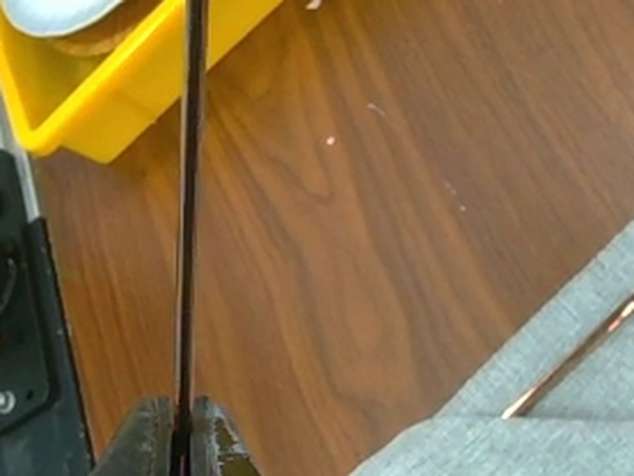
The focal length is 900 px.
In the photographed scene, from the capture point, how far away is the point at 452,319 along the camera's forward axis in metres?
0.399

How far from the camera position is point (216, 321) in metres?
0.469

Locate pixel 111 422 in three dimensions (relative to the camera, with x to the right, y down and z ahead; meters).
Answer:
(-0.114, 0.102, 0.482)

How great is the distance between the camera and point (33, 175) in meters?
0.596

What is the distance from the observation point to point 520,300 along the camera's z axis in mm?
385

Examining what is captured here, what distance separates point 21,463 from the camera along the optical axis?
501 mm

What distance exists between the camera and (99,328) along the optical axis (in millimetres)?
513

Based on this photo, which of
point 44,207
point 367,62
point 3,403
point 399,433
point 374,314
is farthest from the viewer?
point 44,207

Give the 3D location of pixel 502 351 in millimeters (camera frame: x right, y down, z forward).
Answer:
(73, 46, 369)

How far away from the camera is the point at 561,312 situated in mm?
364

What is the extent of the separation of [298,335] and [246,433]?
55 millimetres

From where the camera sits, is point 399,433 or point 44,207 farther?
point 44,207

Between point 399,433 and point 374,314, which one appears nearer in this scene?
point 399,433

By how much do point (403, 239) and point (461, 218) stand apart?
28mm

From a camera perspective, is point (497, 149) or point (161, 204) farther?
point (161, 204)

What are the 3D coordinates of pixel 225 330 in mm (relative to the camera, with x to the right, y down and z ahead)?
(-48, 48, 463)

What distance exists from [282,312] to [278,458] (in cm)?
7.3

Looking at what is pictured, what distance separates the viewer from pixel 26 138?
50.5cm

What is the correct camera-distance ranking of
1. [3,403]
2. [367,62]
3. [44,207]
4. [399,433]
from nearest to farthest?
[399,433] < [367,62] < [3,403] < [44,207]

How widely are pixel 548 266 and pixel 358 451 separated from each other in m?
0.112

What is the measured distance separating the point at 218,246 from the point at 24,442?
0.545 ft

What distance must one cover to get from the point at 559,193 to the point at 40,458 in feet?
1.028

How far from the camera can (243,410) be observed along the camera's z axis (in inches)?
17.31
